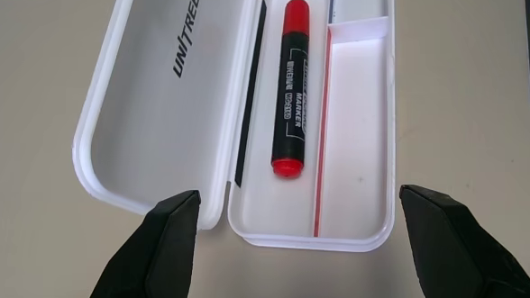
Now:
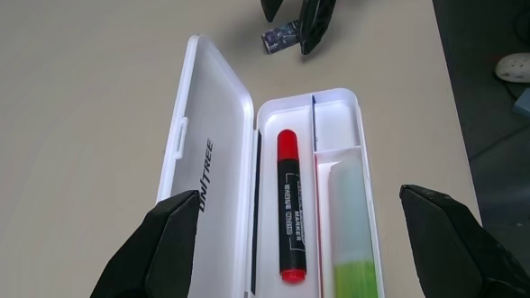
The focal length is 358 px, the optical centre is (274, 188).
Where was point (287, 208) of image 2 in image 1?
[288, 88]
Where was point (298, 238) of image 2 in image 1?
[298, 124]
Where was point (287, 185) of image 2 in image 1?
[290, 63]
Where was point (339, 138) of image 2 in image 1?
[362, 12]
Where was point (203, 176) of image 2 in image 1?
[182, 34]
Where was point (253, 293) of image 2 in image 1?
[238, 184]
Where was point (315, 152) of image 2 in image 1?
[330, 25]
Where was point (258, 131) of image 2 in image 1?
[262, 1]
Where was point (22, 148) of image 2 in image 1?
out of view
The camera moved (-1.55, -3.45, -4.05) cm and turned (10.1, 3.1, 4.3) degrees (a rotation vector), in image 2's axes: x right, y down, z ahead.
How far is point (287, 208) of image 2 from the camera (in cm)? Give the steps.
Same point in image 1: (288, 88)
Lens distortion: small
With the camera's turn undone = (288, 88) rotated by (-10.1, -3.1, -4.3) degrees = (263, 153)
Parallax in y = 153 − 208 = -55 px
Pixels from centre = 153 − 188 = -35 px
Depth = (focal length × move down − pixels from centre × move ahead) ÷ parallax = (358 × (-3.45) − (-35) × (-4.05)) ÷ (-55) = (-1235.1 − 141.75) ÷ (-55) = -1376.85 ÷ (-55) = 25.0 cm
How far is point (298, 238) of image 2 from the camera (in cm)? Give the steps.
Same point in image 1: (298, 124)
Lens distortion: small
With the camera's turn undone = (298, 124) rotated by (-10.1, -3.1, -4.3) degrees = (276, 187)
Parallax in y = 187 − 238 = -51 px
Pixels from centre = 187 − 188 = -1 px
Depth = (focal length × move down − pixels from centre × move ahead) ÷ parallax = (358 × (-3.45) − (-1) × (-4.05)) ÷ (-51) = (-1235.1 − 4.05) ÷ (-51) = -1239.15 ÷ (-51) = 24.3 cm
